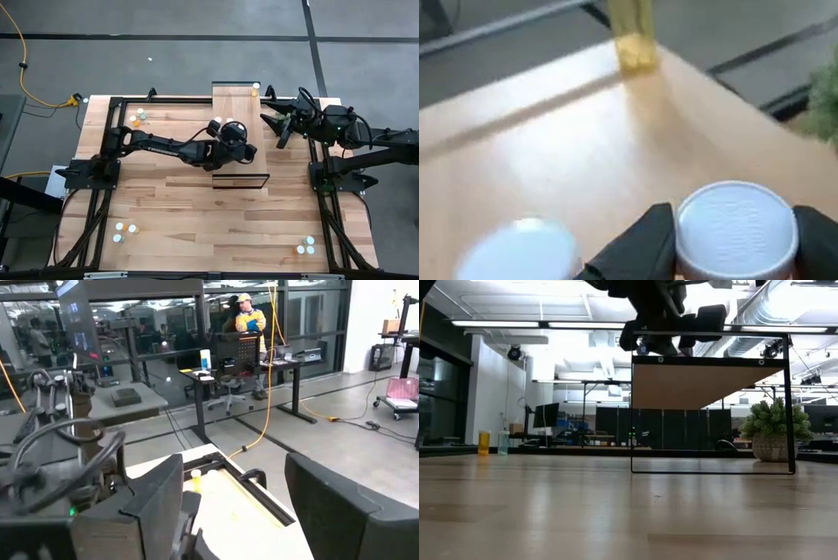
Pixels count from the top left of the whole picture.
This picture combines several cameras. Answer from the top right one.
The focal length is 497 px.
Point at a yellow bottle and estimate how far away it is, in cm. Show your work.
Pixel: (627, 9)
Opposite edges: (609, 16), (651, 9)
Apparent size = sqrt((651 - 609)^2 + (16 - 9)^2) = 43 px
Actual size ≈ 2.3 cm
Distance = focal length * actual size / apparent size = 497 * 2.3 / 43 = 26.6 cm
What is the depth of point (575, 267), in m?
0.107
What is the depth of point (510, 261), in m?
0.107
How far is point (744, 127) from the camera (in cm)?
23.7
